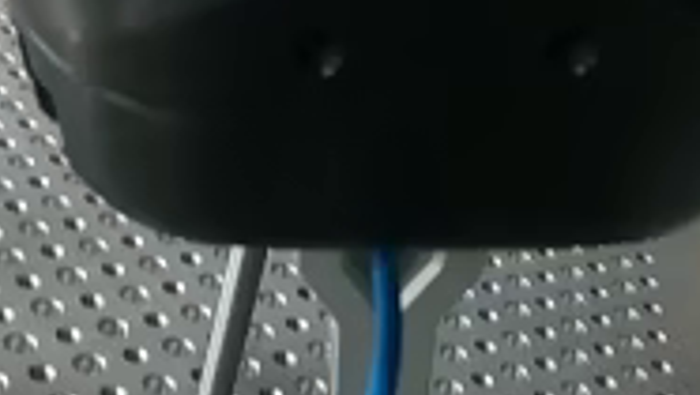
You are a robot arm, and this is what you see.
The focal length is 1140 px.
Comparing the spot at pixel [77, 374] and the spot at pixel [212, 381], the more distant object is the spot at pixel [77, 374].
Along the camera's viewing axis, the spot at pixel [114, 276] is 349 mm out.
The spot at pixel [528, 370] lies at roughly 361 mm from the camera.
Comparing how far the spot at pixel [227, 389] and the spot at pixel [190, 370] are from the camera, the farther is the spot at pixel [190, 370].
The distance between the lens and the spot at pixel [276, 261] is 381 mm.
